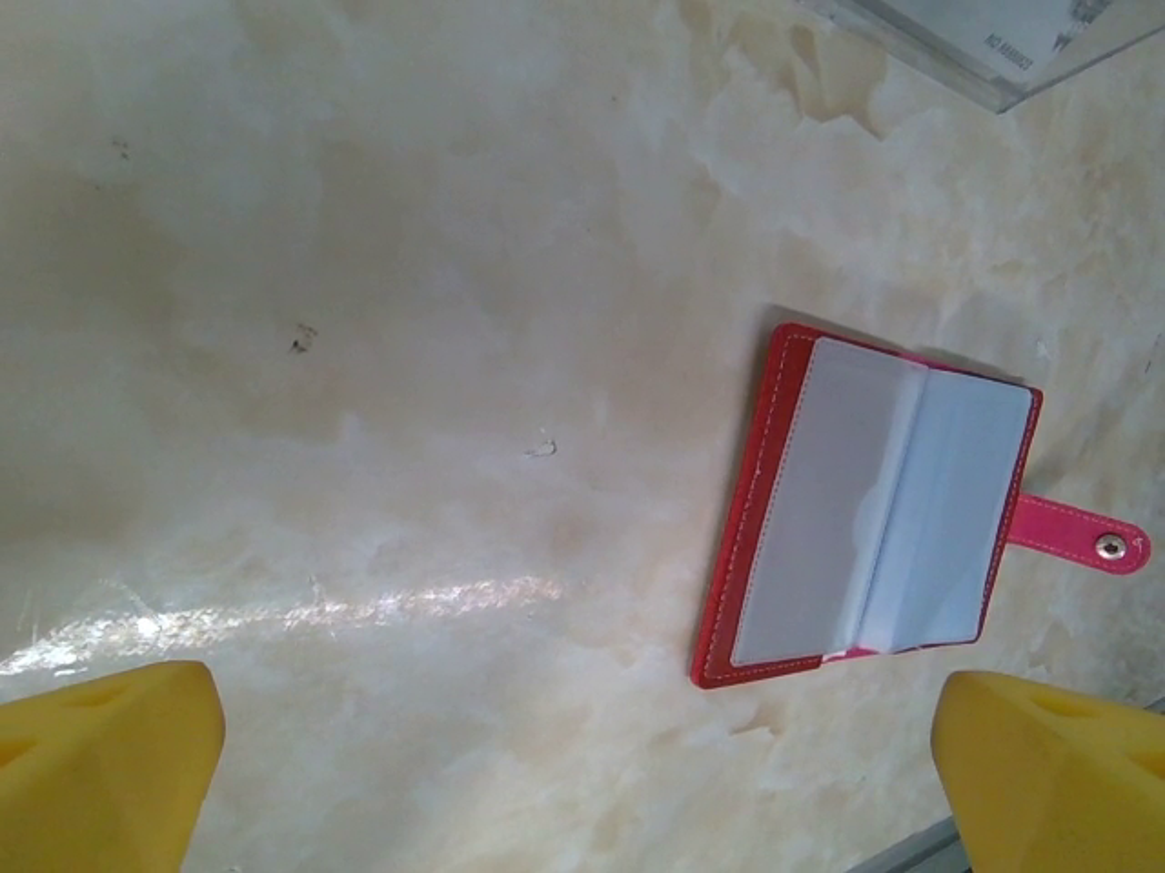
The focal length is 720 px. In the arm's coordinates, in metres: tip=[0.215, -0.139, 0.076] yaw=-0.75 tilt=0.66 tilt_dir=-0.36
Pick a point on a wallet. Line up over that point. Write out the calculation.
Wallet: at (883, 510)
Going straight down, the gripper lands at: (391, 552)
Offset right in the image ≈ 0.156 m
Offset up in the image ≈ -0.016 m (as if seen from straight overhead; perspective puts the point's pixel above the landing spot)
Image right, in the arm's axes = (cos(yaw), sin(yaw)) = (cos(-0.75), sin(-0.75)) = (0.732, -0.682)
Image up, in the arm's axes = (-sin(yaw), cos(yaw)) = (0.682, 0.732)
Move = offset right * image right + offset up * image up = 0.156 * (0.732, -0.682) + (-0.016) * (0.682, 0.732) = (0.103, -0.118) m
Goal = tip + move = (0.215, -0.139) + (0.103, -0.118) = (0.318, -0.257) m
Length of the move = sqrt(0.103^2 + (-0.118)^2) = 0.157 m
Lined up already (within 0.02 m)? 0.157 >= 0.02, so no
